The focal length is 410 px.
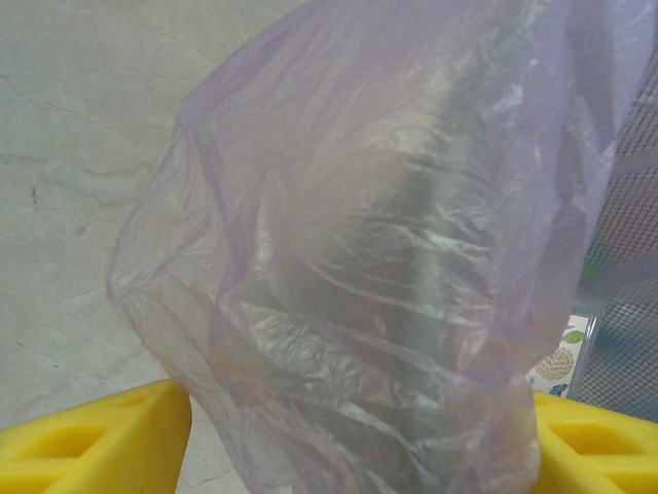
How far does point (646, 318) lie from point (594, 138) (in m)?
0.222

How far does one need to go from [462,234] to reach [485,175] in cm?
1.0

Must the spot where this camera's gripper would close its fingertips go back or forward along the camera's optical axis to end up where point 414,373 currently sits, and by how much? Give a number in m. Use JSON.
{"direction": "back", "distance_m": 0.033}

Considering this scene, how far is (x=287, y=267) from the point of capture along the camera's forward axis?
7.0cm

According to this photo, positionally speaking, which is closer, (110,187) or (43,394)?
(43,394)

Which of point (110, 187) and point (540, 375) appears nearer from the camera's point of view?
point (540, 375)

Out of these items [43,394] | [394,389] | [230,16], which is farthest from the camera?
[230,16]

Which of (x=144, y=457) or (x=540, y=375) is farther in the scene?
(x=540, y=375)

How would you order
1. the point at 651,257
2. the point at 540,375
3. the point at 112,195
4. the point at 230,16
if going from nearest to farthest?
the point at 651,257
the point at 540,375
the point at 112,195
the point at 230,16

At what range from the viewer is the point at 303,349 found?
66 mm

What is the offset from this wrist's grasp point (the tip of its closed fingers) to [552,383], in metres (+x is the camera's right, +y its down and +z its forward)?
(0.140, 0.048, 0.153)

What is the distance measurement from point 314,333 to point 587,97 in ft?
0.207

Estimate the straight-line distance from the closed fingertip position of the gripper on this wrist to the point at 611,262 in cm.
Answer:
22.5

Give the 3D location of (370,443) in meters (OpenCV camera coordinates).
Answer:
(0.007, 0.029, 0.060)

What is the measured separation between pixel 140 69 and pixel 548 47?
0.370 metres

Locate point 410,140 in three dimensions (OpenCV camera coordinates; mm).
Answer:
(14, -18, 67)

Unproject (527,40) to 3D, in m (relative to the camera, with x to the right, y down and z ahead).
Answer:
(0.035, -0.035, 0.068)

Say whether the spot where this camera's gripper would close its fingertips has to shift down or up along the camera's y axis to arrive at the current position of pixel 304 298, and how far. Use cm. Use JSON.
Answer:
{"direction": "up", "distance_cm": 2.7}

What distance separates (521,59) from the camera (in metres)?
0.068

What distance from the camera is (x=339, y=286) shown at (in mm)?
66

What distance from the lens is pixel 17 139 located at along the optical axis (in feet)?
1.008

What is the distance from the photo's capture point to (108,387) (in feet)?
0.929

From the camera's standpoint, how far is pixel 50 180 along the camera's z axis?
1.007 ft

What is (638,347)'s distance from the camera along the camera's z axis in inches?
9.32

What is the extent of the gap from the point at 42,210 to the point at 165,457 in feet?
0.959

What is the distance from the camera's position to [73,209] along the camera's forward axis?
0.307 meters

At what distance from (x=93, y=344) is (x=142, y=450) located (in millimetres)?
257
